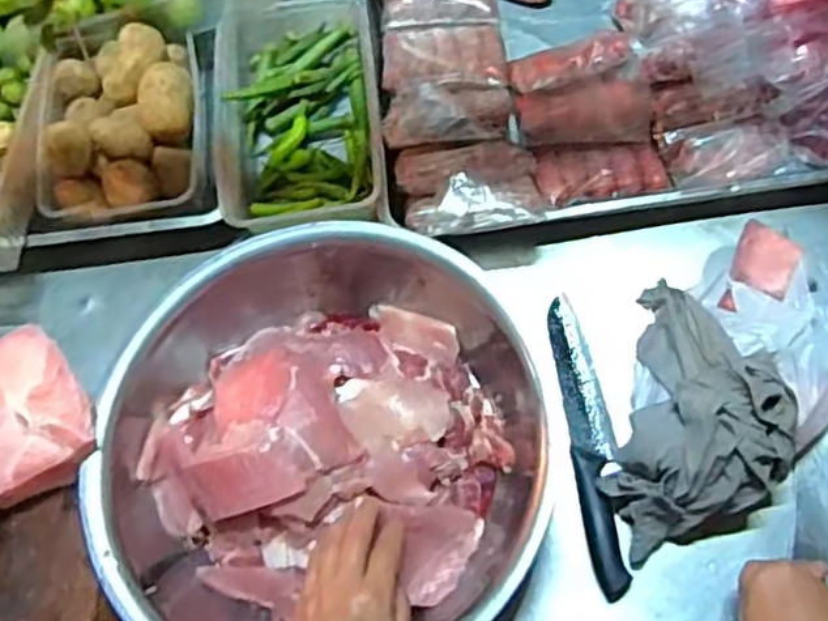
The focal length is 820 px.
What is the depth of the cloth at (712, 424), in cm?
70.6
